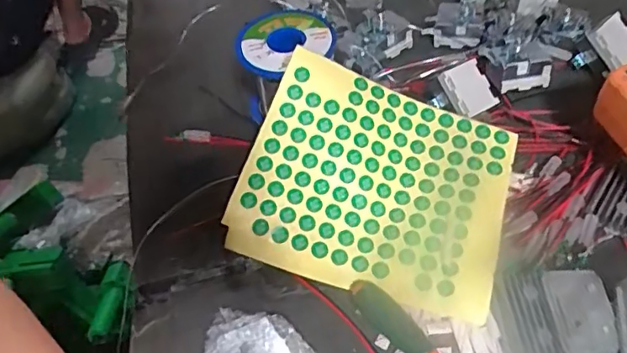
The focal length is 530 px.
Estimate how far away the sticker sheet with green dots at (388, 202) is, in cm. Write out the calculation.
Endpoints: (248, 152), (500, 243)
True size ≈ 16.0 cm
Size in pixels = sqrt((500 - 248)^2 + (243 - 152)^2) = 268 px
Depth = focal length * true size / size in pixels = 530 * 16.0 / 268 = 31.6 cm
